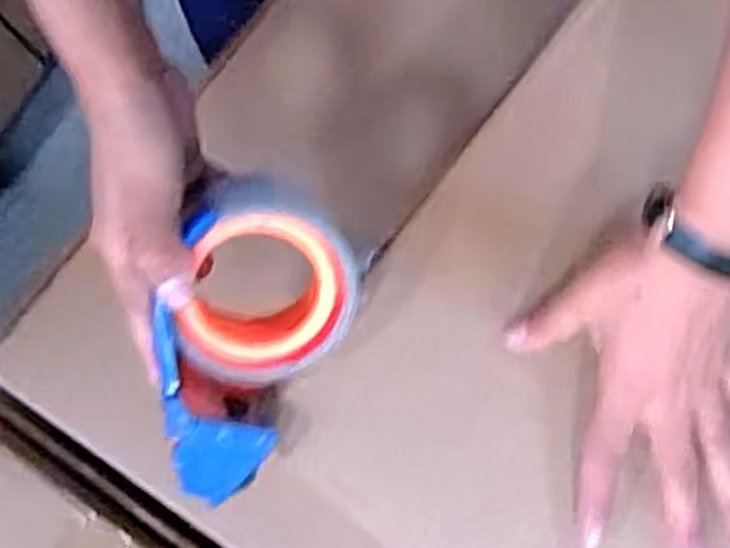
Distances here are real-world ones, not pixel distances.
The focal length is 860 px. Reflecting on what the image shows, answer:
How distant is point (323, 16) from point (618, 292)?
0.407 metres

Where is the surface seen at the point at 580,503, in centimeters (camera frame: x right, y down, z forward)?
(9.7, 10.2, 38.2)

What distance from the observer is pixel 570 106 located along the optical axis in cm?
44.3

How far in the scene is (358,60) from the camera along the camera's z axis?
67.8 centimetres

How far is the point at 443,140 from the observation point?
25.96 inches

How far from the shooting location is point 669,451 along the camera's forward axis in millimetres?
380

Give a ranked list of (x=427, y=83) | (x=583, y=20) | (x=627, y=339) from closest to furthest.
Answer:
(x=627, y=339) < (x=583, y=20) < (x=427, y=83)

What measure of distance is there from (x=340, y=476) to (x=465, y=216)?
0.144 m

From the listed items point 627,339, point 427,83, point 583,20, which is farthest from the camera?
point 427,83

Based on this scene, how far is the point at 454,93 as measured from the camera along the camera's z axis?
0.667 meters

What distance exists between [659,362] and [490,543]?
0.376ft

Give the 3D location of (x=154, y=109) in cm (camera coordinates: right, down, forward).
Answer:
(-9.0, -7.2, 38.6)

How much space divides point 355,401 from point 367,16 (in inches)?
14.63

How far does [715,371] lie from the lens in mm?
382

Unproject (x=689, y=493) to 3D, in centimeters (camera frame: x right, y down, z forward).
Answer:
(14.6, 9.8, 37.8)

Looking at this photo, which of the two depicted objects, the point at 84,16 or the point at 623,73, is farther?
the point at 623,73

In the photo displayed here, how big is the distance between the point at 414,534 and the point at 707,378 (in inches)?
5.99

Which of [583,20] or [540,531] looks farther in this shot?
[583,20]

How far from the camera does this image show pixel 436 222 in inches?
17.73

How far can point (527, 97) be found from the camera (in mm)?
452

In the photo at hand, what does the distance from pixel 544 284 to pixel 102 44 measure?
233 mm

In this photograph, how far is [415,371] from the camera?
16.91 inches
